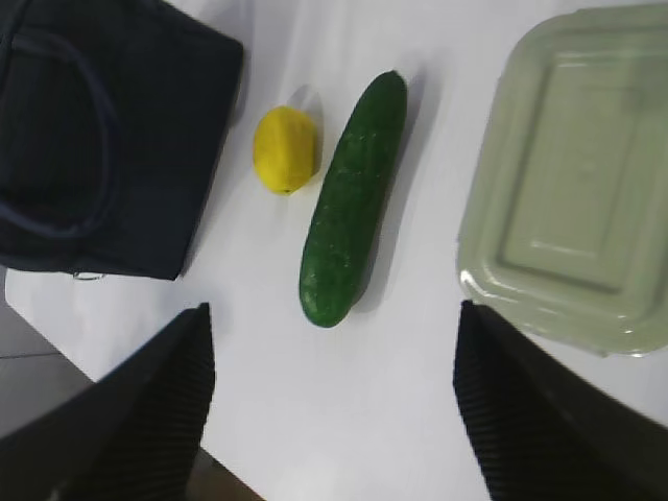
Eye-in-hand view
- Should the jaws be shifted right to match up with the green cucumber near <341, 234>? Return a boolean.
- True
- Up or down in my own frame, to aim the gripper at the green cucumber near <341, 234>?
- Down
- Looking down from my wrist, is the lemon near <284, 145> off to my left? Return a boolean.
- True
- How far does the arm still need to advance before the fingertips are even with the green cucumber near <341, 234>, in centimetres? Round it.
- Approximately 21 centimetres
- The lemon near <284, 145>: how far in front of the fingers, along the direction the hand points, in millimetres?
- Approximately 273 millimetres
